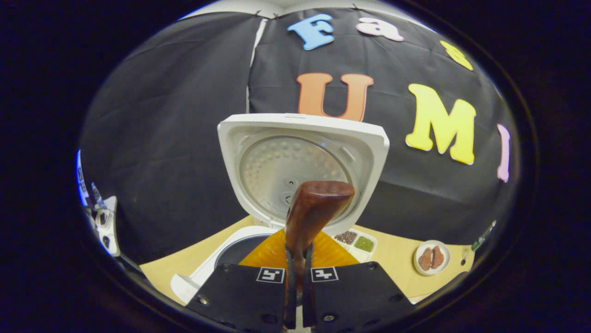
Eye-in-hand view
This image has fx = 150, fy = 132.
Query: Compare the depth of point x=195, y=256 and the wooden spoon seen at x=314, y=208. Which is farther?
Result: Looking at point x=195, y=256 and the wooden spoon seen at x=314, y=208, the one further back is point x=195, y=256.
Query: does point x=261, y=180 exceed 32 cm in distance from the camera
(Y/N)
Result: N
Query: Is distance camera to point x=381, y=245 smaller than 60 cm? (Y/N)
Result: Y
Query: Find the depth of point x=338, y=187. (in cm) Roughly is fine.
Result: Seen from the camera, point x=338, y=187 lies at a depth of 8 cm.
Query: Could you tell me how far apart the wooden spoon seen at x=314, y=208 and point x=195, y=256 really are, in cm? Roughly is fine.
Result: Point x=195, y=256 lies at a distance from the wooden spoon seen at x=314, y=208 of about 48 cm.
